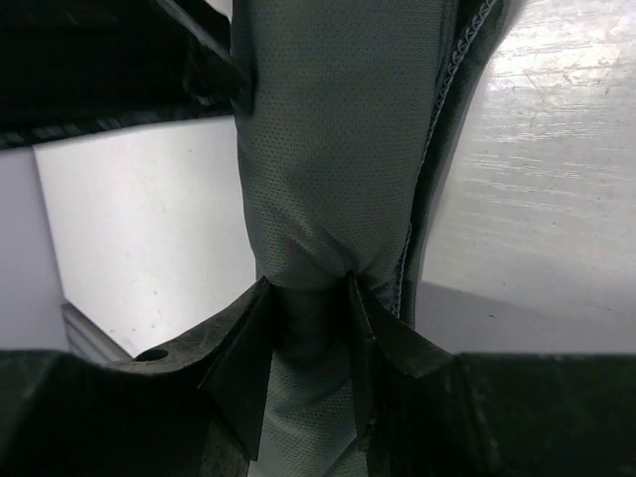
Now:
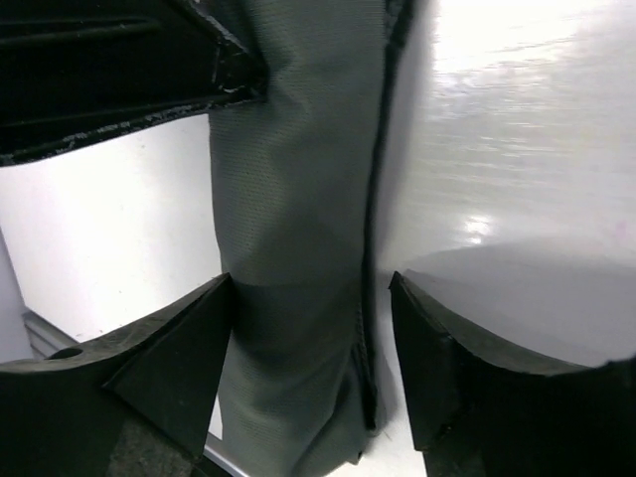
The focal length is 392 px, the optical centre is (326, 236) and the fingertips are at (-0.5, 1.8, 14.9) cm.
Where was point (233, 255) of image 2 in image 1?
[266, 257]
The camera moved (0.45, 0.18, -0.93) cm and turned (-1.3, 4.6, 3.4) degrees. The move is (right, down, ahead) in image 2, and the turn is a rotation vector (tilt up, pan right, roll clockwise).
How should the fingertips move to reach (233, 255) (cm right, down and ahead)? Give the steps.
In image 1: (266, 257)
Lens distortion: small
Without the rotation = (266, 257) rotated by (1.3, -4.6, -3.4) degrees = (235, 253)
Shift in x = 235 − 233 = 2 px, too small to triangulate
Depth ≈ 13.8 cm
Right of the camera = (x − centre x) × depth ÷ focal length = (233 − 326) × 13.8 ÷ 392 = -3.3 cm
Down from the camera = (y − centre y) × depth ÷ focal length = (255 − 236) × 13.8 ÷ 392 = 0.7 cm
From the fingertips = (right, down, depth) − fingertips = (-3.3, 0.7, 13.8) − (-0.5, 1.8, 14.9) = (-2.8, -1.1, -1.1) cm
Between the fingers? maybe
